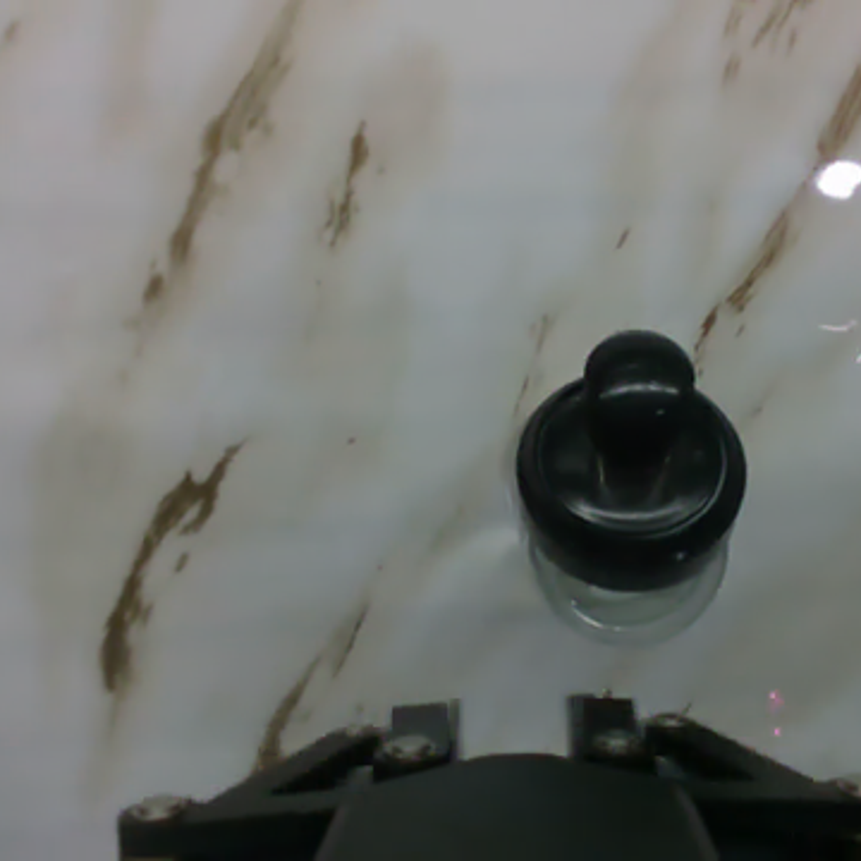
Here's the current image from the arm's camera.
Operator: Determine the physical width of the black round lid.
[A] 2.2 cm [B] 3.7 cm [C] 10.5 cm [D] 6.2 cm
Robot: [D] 6.2 cm
